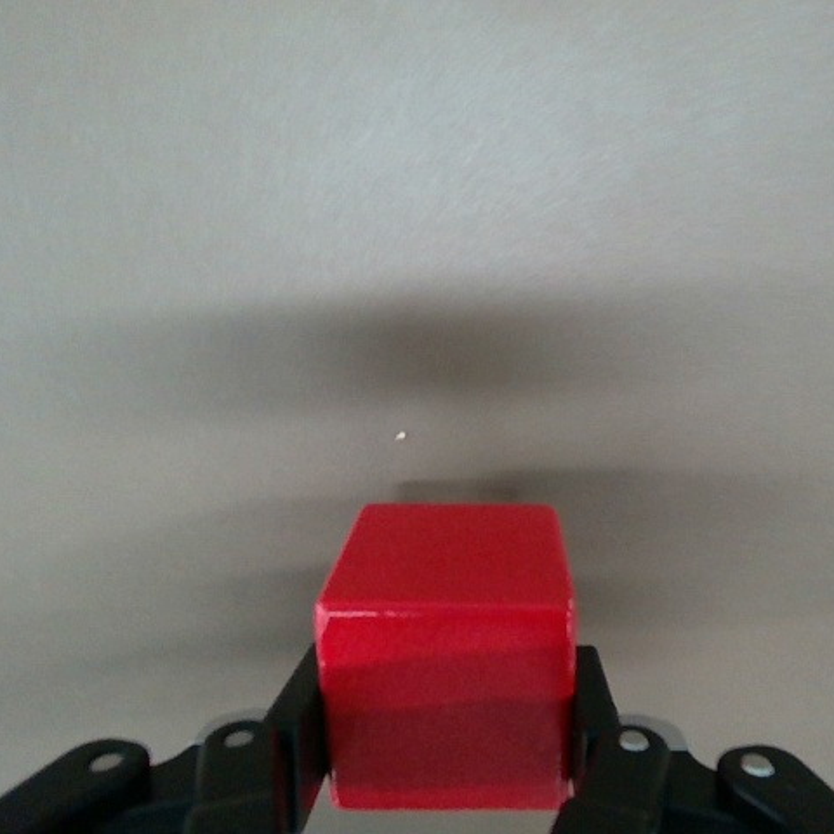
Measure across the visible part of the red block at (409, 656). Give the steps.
True size ≈ 4.9 cm
Opposite edges: (318, 656), (574, 656)
Apparent size = 574 − 318 = 256 px
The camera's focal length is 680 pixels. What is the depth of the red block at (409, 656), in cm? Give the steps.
Distance from the camera = focal length × true size ÷ apparent size = 680 × 4.9 ÷ 256 = 13.0 cm
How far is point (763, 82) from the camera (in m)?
0.17
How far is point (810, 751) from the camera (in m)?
0.23
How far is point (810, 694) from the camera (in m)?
0.23
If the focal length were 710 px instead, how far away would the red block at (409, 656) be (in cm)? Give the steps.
Distance from the camera = focal length × true size ÷ apparent size = 710 × 4.9 ÷ 256 = 13.6 cm
